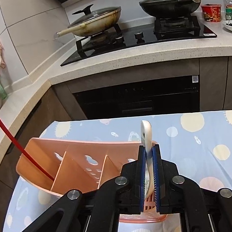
Which one is less deep in the scene, the pink holder at (88, 156) or the counter at (172, 50)? -> pink holder
So how far away from us is the white ceramic spoon at (146, 134) in this picture (centimetres)? Just the number. -> 10.9
what's the gap in depth from the spot at pixel (68, 144) to the spot at pixel (33, 70)
Measure in centimetres. Just the number. -> 56.9
Work out how far the spot at pixel (116, 89) is from the counter at (172, 50). Measure in centimetres. Just the number. -> 29.0
Give the depth of the spot at pixel (116, 89) relative to the camera. Measure in centimetres. Just the number. -> 66.0
Report the depth difference of the spot at pixel (115, 139) with respect to the spot at pixel (124, 186). Measure in centimetres. Just the number. -> 25.9
More than 90 centimetres between the camera and the spot at pixel (178, 95)? (yes/no) -> no
What's the straight distance from the pink holder at (88, 156) over to the spot at pixel (178, 95) (centimetres)? Just the number. -> 53.3
